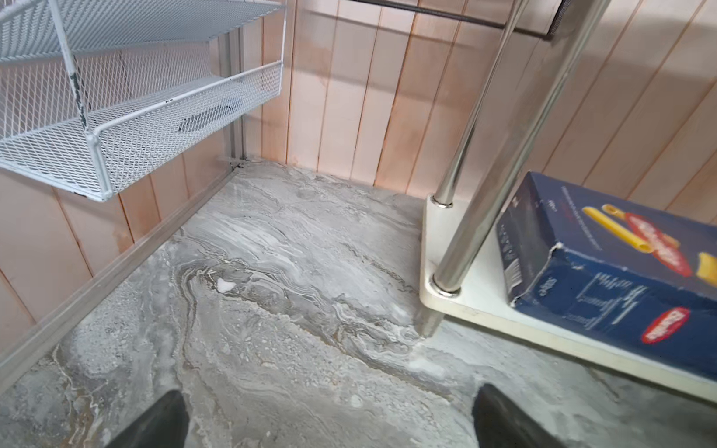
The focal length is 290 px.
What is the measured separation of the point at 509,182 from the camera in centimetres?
22.0

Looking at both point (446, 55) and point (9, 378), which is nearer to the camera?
point (9, 378)

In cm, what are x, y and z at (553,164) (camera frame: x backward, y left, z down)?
(-54.5, -33.1, -9.3)

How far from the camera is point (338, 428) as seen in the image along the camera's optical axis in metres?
0.232

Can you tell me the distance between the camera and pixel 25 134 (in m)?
0.216

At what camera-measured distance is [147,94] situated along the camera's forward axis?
33.9 centimetres

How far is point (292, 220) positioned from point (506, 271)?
280 mm

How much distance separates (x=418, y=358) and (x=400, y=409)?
0.179 ft

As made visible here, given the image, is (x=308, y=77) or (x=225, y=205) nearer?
(x=225, y=205)

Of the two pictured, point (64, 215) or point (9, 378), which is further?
point (64, 215)

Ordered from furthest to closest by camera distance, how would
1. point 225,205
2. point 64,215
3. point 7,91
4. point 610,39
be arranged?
point 610,39, point 225,205, point 64,215, point 7,91

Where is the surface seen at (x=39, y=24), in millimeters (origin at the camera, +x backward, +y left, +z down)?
(-165, 196, -115)

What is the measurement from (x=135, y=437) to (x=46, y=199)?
33.4 centimetres

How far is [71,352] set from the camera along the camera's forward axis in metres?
0.225

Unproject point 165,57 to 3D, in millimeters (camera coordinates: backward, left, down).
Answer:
(-355, 244, -196)

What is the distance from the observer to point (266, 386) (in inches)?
9.57

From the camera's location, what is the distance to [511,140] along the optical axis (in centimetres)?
21.5

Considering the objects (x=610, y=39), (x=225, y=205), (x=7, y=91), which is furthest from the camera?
(x=610, y=39)

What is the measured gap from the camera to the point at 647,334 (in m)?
0.262

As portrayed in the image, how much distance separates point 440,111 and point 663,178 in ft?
1.219

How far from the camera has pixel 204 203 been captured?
16.60 inches

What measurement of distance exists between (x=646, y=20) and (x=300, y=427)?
24.67 inches

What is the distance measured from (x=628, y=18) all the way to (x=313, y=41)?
0.441 meters
